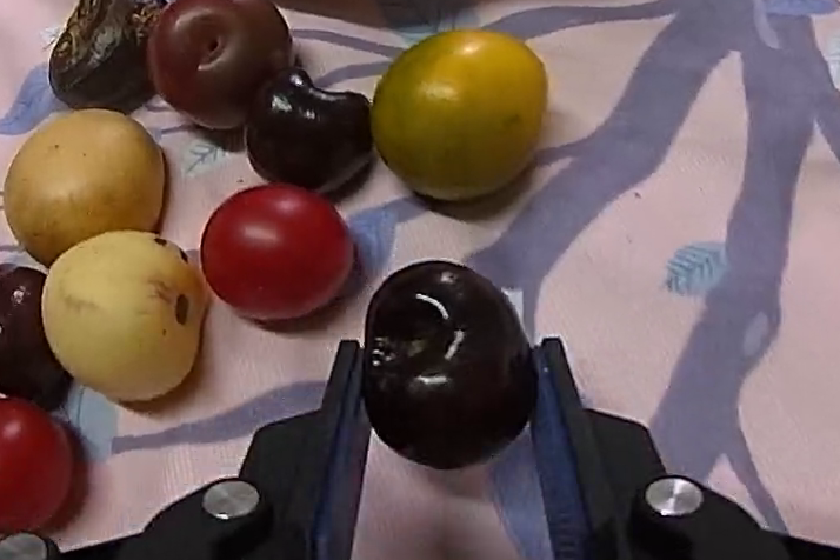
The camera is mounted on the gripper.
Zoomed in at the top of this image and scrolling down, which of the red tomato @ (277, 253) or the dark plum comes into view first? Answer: the red tomato
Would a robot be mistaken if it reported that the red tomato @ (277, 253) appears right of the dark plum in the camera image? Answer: yes
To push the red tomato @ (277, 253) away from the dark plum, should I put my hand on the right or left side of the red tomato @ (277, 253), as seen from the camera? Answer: right
